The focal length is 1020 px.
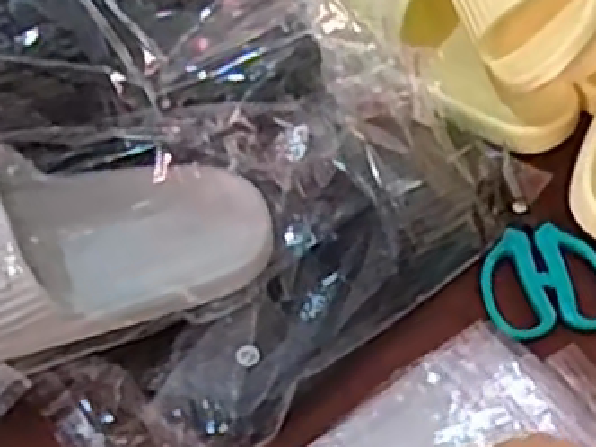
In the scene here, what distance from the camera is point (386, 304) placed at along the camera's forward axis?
0.615 metres

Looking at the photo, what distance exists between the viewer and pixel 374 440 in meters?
0.571

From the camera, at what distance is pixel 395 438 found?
0.568 m

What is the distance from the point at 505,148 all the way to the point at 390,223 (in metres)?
0.152

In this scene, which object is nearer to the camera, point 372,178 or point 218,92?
point 218,92

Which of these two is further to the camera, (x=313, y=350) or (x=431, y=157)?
(x=431, y=157)

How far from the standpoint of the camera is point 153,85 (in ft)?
1.874

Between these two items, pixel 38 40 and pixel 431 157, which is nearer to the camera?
pixel 38 40

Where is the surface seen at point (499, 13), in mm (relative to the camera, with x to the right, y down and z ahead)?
(140, -145, 714)

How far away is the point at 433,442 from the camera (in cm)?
56.2

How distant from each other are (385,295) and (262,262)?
0.077 metres

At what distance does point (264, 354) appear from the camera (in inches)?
24.17

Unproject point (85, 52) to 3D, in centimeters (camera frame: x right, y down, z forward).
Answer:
(-10.9, -8.8, 56.1)

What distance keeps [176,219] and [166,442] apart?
0.131 metres

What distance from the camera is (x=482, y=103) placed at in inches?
30.42

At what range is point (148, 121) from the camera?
58.0 cm

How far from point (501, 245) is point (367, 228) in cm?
10.7

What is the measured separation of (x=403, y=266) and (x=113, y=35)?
21.0 centimetres

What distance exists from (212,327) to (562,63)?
0.984 ft

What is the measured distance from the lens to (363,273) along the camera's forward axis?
24.06 inches

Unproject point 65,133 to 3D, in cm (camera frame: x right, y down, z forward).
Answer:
(-12.5, -4.8, 58.4)
